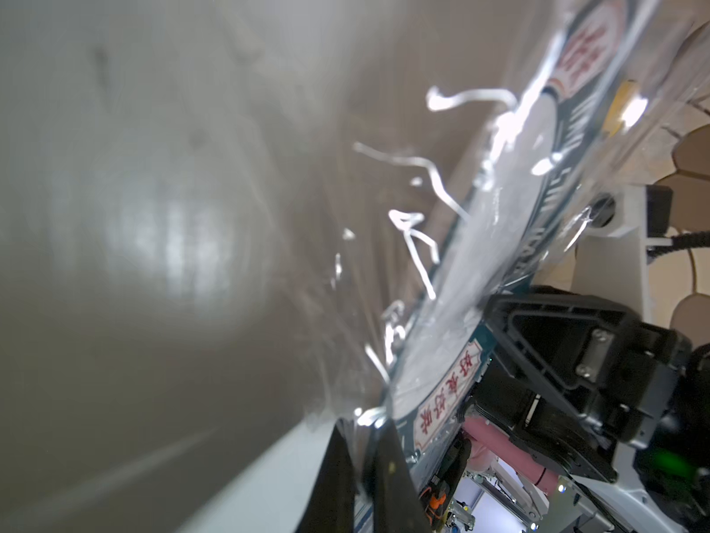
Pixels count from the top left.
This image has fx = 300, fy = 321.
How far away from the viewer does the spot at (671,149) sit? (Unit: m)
0.455 metres
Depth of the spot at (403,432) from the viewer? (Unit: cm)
15.1 centimetres
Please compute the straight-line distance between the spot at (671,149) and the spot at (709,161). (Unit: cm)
4.8 centimetres
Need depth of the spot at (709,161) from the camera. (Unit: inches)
17.0 inches
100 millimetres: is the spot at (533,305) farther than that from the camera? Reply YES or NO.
YES
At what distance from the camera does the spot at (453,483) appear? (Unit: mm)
667 millimetres
